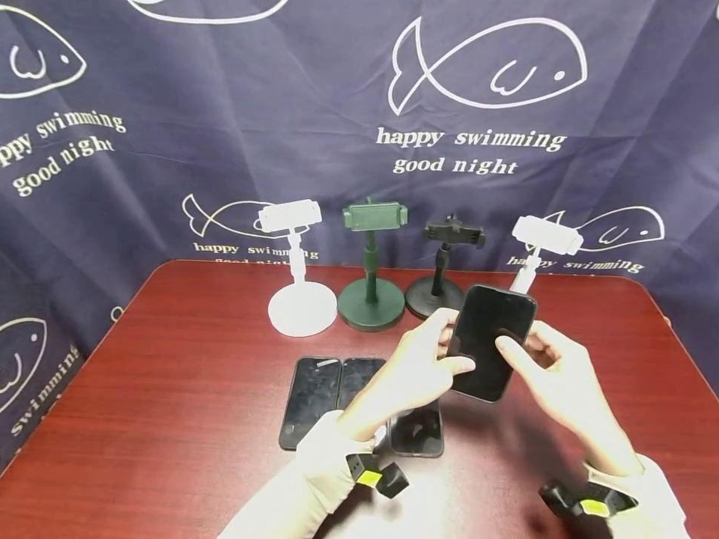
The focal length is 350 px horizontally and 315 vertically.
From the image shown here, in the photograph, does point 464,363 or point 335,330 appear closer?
point 464,363

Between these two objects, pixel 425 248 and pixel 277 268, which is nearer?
pixel 425 248

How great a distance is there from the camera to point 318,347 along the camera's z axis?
597 millimetres

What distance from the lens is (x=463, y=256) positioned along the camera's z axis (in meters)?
0.678

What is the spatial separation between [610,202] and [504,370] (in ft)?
1.244

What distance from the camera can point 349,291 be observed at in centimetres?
66.7

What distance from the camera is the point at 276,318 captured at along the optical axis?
621 millimetres

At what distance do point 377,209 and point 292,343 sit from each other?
312 mm

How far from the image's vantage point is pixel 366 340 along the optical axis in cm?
60.7

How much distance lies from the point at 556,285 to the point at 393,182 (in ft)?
1.375

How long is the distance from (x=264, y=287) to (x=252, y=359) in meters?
0.182

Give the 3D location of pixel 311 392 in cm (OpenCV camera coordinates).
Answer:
(-7.2, 20.5, 53.3)

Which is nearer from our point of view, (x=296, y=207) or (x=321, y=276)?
(x=296, y=207)

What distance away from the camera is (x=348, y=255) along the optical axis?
688 mm

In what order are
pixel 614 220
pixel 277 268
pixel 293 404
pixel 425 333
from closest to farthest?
pixel 425 333, pixel 293 404, pixel 614 220, pixel 277 268

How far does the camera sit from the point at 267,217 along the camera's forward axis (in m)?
0.467

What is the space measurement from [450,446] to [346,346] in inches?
8.89

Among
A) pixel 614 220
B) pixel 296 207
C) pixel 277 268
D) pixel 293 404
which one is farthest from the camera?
pixel 277 268

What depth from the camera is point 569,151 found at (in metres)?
0.484

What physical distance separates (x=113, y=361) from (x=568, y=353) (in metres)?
0.668

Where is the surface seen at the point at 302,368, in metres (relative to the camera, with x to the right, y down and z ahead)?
(-0.091, 0.176, 0.568)

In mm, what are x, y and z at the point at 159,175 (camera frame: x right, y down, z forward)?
(-340, -177, 611)

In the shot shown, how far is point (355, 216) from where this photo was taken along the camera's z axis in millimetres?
430
